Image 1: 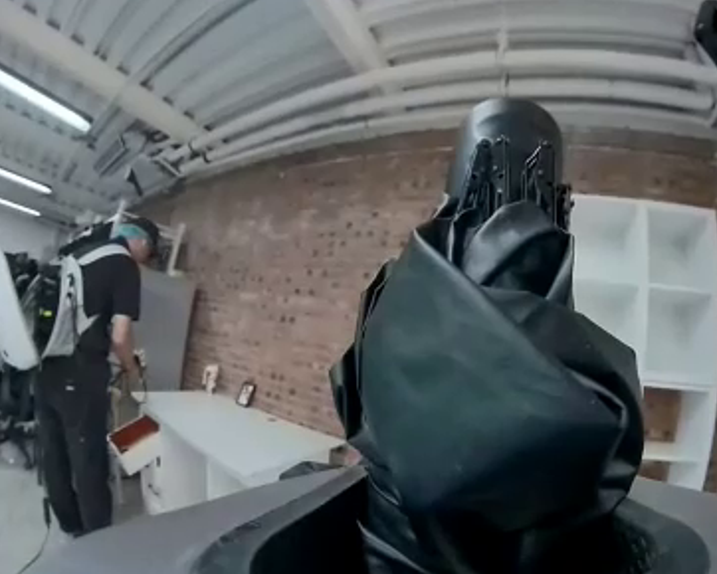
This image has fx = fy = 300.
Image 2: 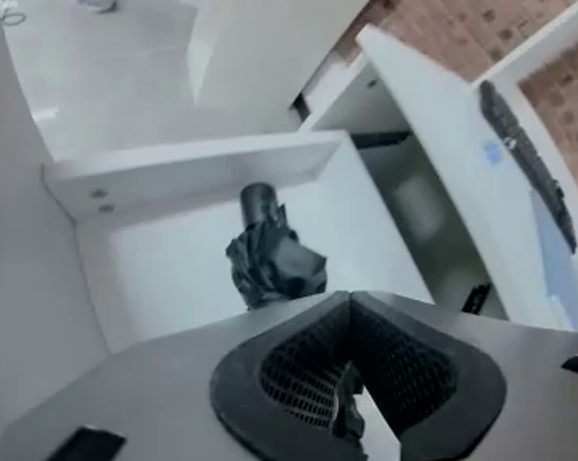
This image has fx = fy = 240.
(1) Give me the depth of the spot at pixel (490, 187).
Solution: Looks like 0.6 feet.
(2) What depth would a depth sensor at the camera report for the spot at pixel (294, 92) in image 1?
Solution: 6.8 feet, roughly.
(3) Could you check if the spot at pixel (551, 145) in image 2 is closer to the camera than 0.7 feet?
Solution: no
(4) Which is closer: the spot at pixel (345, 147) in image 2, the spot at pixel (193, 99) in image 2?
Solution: It's the spot at pixel (345, 147) in image 2.
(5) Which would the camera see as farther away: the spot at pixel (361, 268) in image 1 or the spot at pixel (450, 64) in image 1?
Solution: The spot at pixel (361, 268) in image 1 is further away.
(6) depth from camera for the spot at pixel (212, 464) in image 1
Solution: About 3.8 feet.
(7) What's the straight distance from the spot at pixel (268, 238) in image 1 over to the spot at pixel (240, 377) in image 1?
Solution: Somewhere around 3.1 feet.
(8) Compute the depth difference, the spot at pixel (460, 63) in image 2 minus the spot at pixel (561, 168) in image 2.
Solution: Around 0.5 feet, I think.
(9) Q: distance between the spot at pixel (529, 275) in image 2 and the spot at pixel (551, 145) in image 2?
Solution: approx 1.7 feet
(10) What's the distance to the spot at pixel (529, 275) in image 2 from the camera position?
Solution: 0.5 feet.
